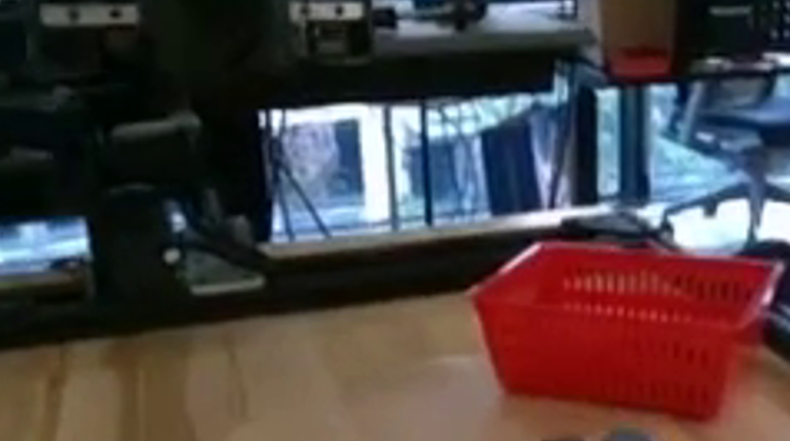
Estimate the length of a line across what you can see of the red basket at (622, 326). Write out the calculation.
True size: about 14.5 cm
Edge pixels: (480, 316), (754, 341)
Apparent size = sqrt((754 - 480)^2 + (341 - 316)^2) = 275 px
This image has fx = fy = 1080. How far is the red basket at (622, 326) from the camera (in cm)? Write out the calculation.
Distance from the camera = focal length * true size / apparent size = 1080 * 14.5 / 275 = 56.9 cm
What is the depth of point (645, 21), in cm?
242.5
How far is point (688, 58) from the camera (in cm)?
244.6
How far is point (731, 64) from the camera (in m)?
2.48
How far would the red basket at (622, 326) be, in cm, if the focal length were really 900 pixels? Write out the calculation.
Distance from the camera = focal length * true size / apparent size = 900 * 14.5 / 275 = 47.5 cm
